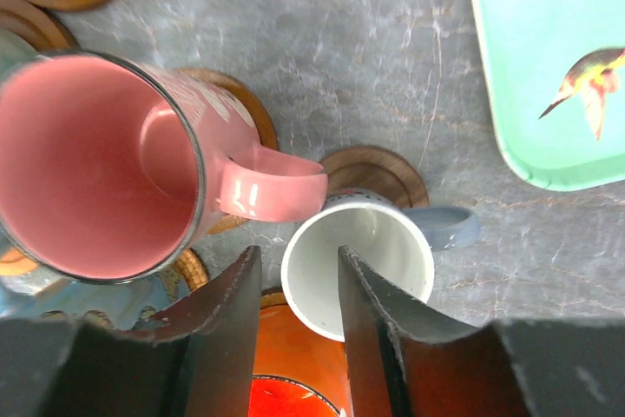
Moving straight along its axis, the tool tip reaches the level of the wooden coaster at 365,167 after 0.095m.
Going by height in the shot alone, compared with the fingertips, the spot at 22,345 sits lower.
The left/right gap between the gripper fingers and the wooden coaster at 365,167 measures 0.041m to the right.
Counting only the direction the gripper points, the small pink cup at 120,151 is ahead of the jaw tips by 0.083m.
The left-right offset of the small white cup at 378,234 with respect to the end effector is 0.050m to the right.
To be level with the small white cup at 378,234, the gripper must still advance 0.062m.
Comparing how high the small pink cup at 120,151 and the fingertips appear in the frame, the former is higher.
